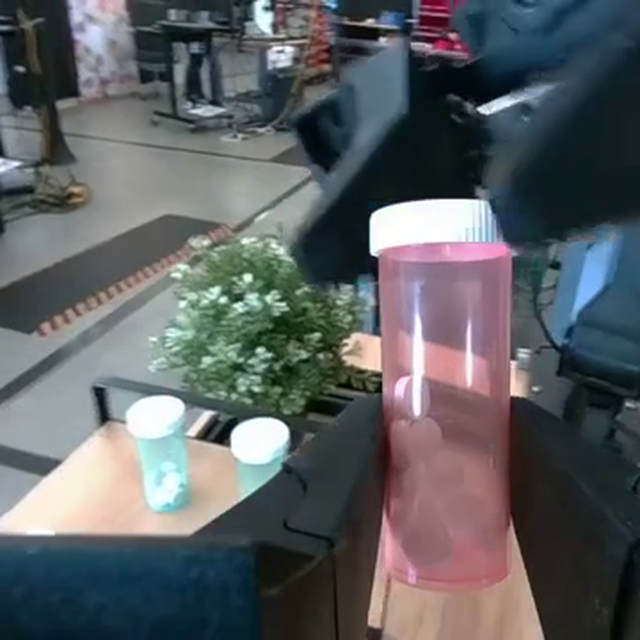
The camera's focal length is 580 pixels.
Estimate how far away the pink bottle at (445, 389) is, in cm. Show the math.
Physical span ≈ 6.4 cm
Endpoints: (438, 202), (454, 589)
Span in pixels = √((454 - 438)² + (589 - 202)²) = 387 px
Distance = focal length × physical span / span in pixels = 580 × 6.4 / 387 = 9.6 cm
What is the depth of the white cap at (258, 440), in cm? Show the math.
Physical span ≈ 2.9 cm
Endpoints: (230, 440), (288, 440)
Span in pixels = 288 - 230 = 58 px
Distance = focal length × physical span / span in pixels = 580 × 2.9 / 58 = 29.0 cm
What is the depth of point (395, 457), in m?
0.098
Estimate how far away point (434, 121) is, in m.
0.160
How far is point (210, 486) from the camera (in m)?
0.332
